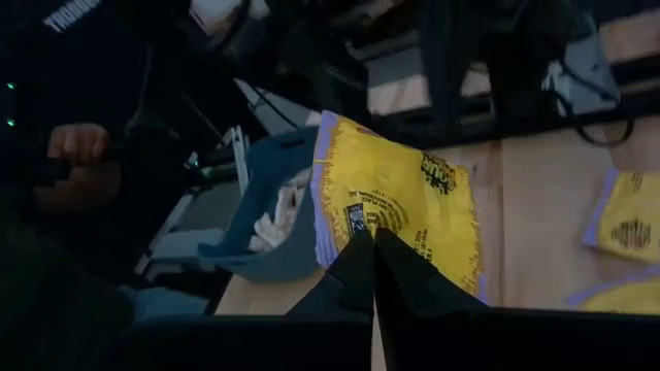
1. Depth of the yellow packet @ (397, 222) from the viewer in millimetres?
around 110 mm
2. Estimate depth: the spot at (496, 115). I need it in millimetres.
around 381 mm
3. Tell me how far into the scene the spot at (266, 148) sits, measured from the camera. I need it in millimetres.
around 497 mm
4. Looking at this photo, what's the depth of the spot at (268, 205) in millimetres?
around 502 mm
